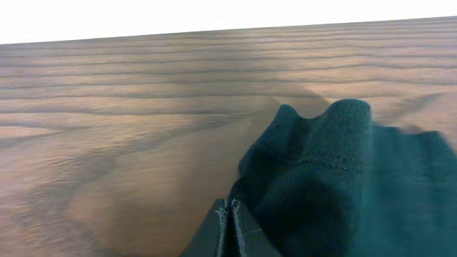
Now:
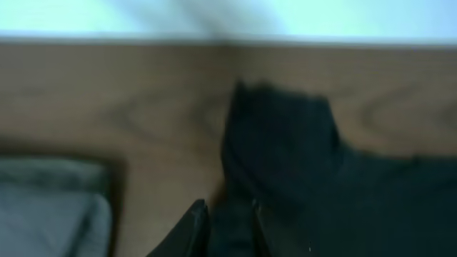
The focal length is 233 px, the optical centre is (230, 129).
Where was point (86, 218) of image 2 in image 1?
out of view
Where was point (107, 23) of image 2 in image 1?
out of view
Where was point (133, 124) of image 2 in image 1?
out of view
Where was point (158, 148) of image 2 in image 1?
out of view
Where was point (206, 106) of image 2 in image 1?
[86, 176]
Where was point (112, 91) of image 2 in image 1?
out of view
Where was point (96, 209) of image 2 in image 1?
out of view
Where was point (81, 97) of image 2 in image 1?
out of view
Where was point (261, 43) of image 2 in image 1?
[220, 33]
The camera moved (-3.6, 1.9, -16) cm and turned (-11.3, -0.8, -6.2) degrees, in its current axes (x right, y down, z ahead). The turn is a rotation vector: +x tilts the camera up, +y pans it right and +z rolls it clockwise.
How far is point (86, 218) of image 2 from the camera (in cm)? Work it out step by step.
Match in image 1: out of view, so can't triangulate
Depth ~ 18.8 cm
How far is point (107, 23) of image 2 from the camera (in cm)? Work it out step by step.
Match in image 1: out of view, so can't triangulate
Depth ~ 27.1 cm
